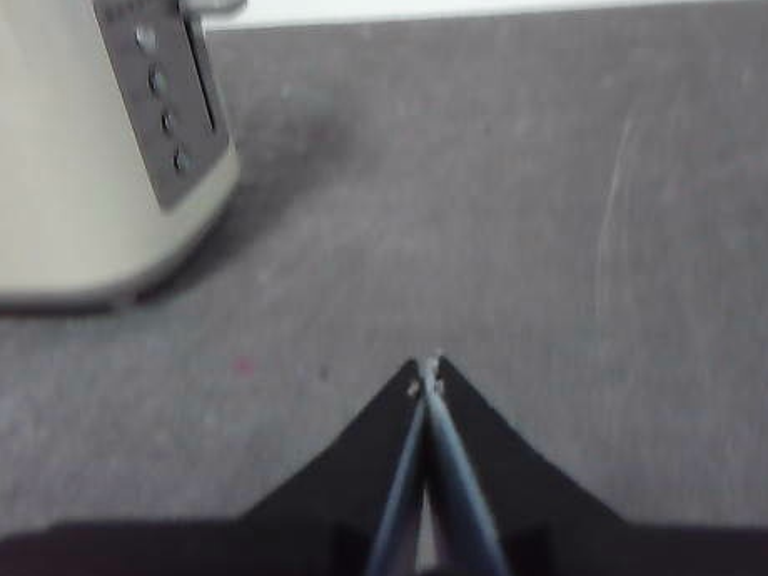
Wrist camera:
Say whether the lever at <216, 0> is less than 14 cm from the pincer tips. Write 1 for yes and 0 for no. 0
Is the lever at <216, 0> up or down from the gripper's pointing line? up
